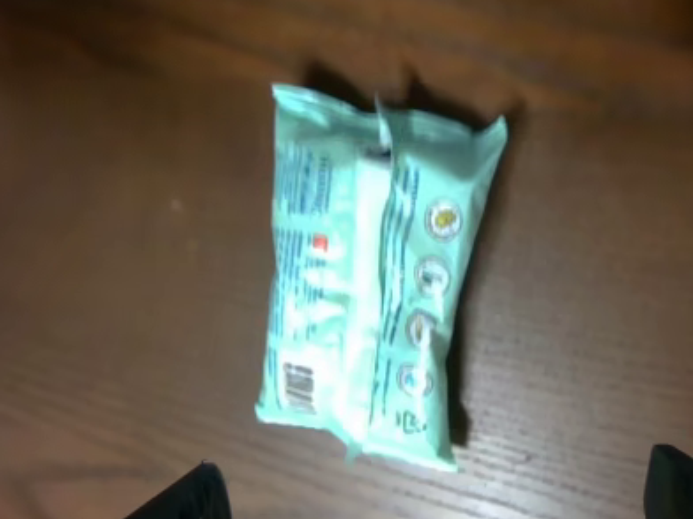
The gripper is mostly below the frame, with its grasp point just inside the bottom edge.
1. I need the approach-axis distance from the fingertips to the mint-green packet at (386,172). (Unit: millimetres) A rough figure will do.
Around 109 mm
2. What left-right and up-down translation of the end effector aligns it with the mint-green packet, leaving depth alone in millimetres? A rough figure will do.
12 mm left; 32 mm up
